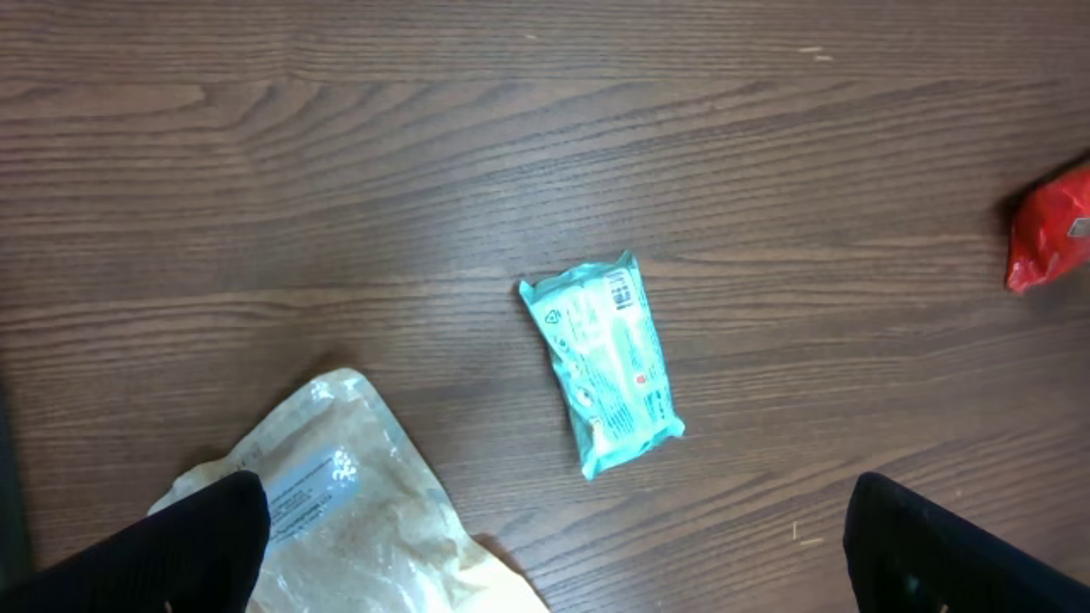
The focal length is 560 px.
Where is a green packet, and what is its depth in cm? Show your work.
Pixel: (588, 303)
Edges: (575, 268), (639, 453)
Span in pixels = sqrt((639 - 575)^2 + (453 - 268)^2) = 196 px
Actual span: about 12.5 cm
Depth = focal length * actual span / span in pixels = 560 * 12.5 / 196 = 35.7 cm
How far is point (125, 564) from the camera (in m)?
0.065
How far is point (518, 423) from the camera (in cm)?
36.4
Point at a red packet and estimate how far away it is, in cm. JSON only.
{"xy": [1049, 232], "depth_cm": 40.5}
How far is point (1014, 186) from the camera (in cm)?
44.3
